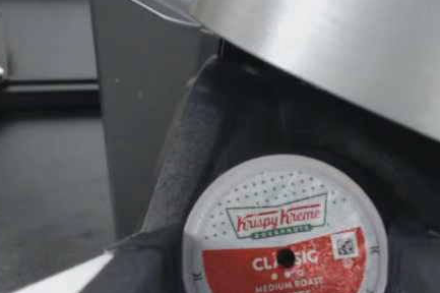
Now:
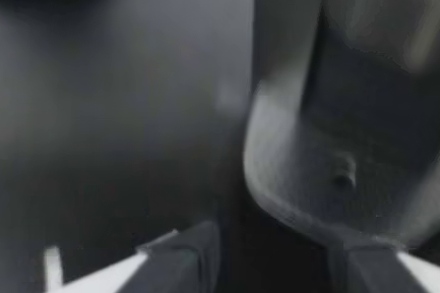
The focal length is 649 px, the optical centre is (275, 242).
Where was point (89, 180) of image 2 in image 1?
out of view
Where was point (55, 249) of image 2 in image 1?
out of view
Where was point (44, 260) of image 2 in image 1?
out of view
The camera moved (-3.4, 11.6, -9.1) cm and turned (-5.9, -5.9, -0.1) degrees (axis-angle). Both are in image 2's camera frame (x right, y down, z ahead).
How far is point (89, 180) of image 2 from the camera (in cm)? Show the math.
Match in image 1: out of view, so can't triangulate
Depth: about 49.9 cm
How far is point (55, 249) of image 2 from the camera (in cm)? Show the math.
Match in image 1: out of view, so can't triangulate
Depth: about 46.5 cm
